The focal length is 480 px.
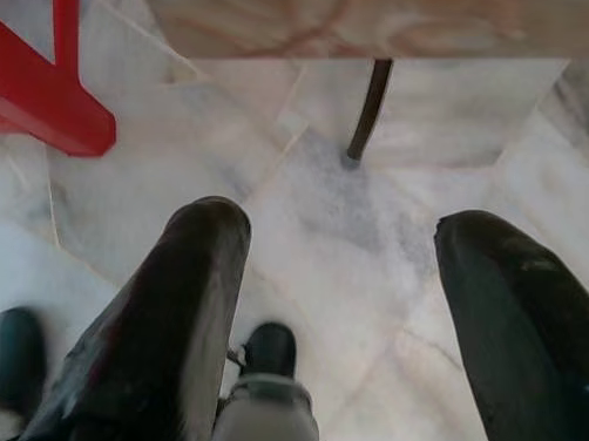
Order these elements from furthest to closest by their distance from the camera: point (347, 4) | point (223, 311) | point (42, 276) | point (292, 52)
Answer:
point (42, 276) → point (292, 52) → point (347, 4) → point (223, 311)

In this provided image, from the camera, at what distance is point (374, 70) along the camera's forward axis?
518mm

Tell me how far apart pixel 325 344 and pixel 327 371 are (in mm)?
37

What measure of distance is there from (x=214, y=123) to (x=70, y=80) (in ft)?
0.628

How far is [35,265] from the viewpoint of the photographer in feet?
2.146

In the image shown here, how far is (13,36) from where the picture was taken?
47.6 cm

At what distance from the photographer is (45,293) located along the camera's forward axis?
65.2 centimetres

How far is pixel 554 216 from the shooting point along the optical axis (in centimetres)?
67.0

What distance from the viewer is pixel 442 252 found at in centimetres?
10.1

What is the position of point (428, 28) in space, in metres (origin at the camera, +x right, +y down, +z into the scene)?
(0.102, -0.146, 0.351)

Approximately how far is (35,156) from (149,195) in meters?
0.166

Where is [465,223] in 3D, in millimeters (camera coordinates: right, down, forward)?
(35, 1, 95)

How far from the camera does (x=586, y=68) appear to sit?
674mm

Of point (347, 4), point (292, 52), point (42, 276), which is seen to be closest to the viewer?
point (347, 4)

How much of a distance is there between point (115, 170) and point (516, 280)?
67.2 centimetres

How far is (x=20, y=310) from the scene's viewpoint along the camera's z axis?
640 millimetres

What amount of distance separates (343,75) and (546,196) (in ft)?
1.120

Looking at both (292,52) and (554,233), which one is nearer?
(292,52)

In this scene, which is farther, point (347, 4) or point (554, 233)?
point (554, 233)

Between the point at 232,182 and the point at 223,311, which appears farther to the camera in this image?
the point at 232,182

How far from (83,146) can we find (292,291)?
13.35 inches

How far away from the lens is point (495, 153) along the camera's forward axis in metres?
0.673

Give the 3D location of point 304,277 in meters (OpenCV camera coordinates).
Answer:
(0.014, 0.079, 0.670)
